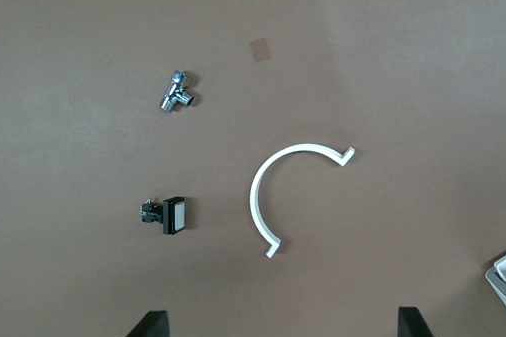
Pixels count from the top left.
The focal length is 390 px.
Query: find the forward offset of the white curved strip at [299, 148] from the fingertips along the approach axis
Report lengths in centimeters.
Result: 39.5
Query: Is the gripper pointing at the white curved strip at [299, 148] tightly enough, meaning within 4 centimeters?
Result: Nope
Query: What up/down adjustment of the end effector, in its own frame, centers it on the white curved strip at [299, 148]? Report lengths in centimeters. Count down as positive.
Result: -5.9
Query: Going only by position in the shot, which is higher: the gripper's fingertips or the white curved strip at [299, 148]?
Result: The white curved strip at [299, 148]
